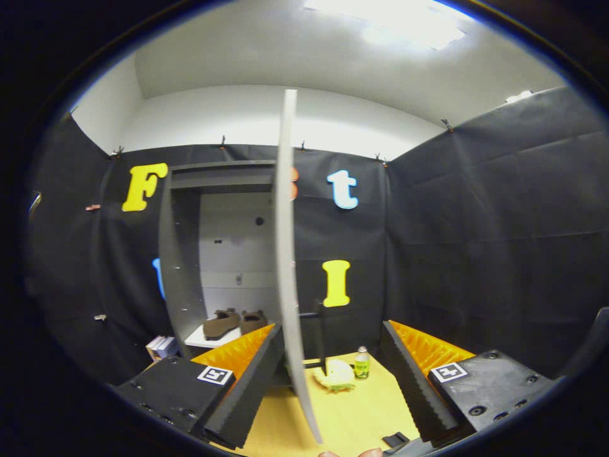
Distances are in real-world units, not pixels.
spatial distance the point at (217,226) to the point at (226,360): 82.1 centimeters
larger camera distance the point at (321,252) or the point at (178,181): The point at (321,252)
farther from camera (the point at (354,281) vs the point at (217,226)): The point at (354,281)
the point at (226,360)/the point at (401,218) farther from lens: The point at (401,218)
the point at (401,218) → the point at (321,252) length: 58.5 centimeters
